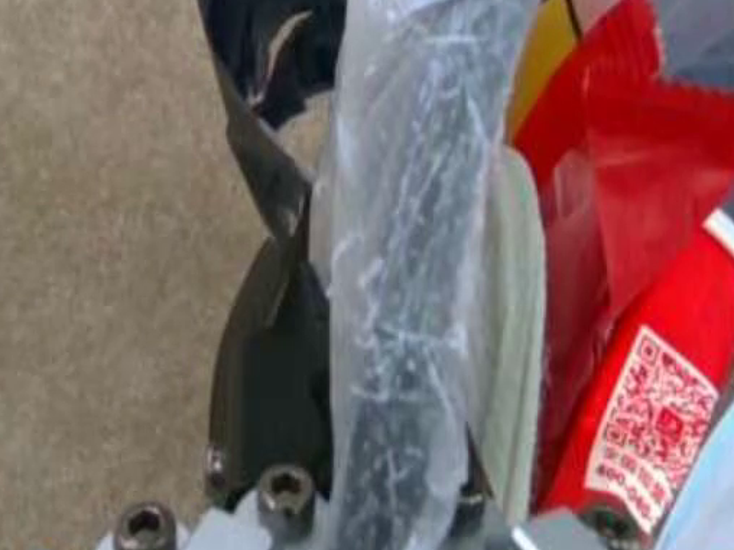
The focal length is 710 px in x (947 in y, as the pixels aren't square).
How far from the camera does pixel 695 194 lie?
16.8 cm

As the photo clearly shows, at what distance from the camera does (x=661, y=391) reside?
17.0 cm

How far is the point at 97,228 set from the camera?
15.66 inches

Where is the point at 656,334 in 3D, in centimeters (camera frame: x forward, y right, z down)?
(17.4, 6.6, 1.1)

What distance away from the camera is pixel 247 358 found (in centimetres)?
12.3

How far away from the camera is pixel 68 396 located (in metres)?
0.358

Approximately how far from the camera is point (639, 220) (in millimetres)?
167

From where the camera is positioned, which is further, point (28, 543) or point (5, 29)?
point (5, 29)

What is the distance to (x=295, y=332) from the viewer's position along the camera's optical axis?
0.416 feet

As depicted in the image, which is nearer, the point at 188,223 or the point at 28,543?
the point at 28,543

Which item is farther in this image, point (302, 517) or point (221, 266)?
point (221, 266)

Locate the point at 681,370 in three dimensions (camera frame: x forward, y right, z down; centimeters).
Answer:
(17.3, 7.1, 1.7)

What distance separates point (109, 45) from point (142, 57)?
22 millimetres

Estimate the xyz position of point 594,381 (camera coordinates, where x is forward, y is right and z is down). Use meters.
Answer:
(0.170, 0.051, 0.019)

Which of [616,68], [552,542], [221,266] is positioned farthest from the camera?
[221,266]

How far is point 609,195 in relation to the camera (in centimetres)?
16.4

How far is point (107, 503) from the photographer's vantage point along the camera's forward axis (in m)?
0.346

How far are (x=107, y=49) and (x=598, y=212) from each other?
0.369 meters

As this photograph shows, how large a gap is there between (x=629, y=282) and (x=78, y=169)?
1.100 feet

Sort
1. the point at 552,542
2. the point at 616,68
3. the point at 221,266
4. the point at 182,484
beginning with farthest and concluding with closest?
the point at 221,266
the point at 182,484
the point at 616,68
the point at 552,542

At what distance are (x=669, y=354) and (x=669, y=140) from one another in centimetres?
3.7

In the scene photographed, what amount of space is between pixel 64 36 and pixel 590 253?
1.244 feet

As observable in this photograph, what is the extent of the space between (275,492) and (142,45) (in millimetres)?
404
